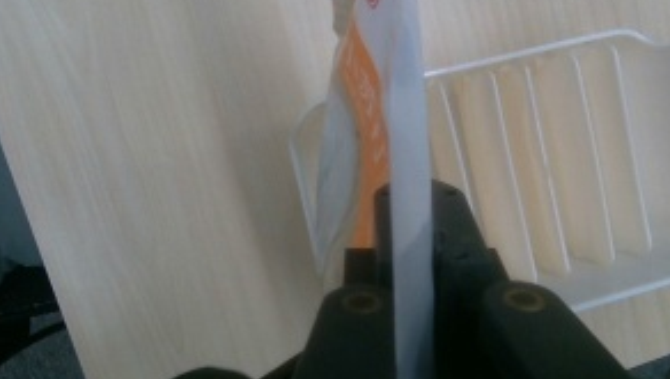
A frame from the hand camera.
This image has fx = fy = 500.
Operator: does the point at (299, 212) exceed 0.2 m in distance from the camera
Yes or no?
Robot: Yes.
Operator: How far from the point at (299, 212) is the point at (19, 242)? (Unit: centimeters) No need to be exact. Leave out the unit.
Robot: 22
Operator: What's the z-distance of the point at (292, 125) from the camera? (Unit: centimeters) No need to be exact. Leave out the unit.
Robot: 33
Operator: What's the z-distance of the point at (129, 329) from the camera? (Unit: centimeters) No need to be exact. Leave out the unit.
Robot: 33
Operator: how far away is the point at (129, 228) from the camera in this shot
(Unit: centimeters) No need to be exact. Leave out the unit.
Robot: 33
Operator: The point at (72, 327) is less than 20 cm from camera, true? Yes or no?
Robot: No.
